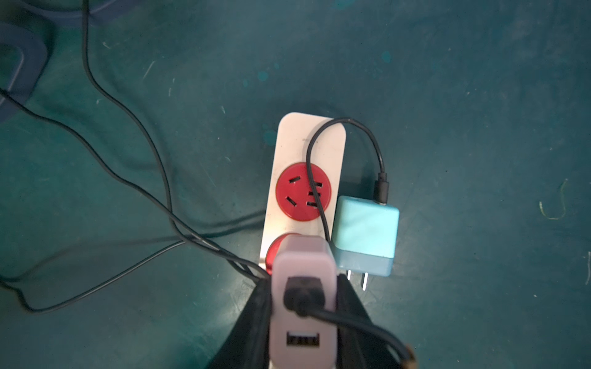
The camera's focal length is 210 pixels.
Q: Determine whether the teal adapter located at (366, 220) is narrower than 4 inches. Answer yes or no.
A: yes
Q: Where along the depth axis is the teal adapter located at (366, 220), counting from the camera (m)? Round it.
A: 0.14 meters
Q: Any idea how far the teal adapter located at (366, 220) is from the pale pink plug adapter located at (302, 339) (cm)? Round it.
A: 9 centimeters
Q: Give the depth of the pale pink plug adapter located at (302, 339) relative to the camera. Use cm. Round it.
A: 7 centimeters
